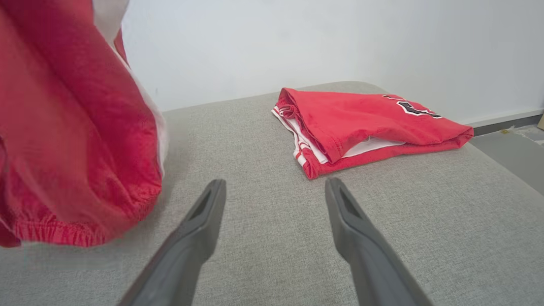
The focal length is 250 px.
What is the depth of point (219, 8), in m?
0.531
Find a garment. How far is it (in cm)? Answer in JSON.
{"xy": [355, 130], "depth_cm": 25.9}
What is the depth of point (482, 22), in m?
0.652
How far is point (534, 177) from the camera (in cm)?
66.8
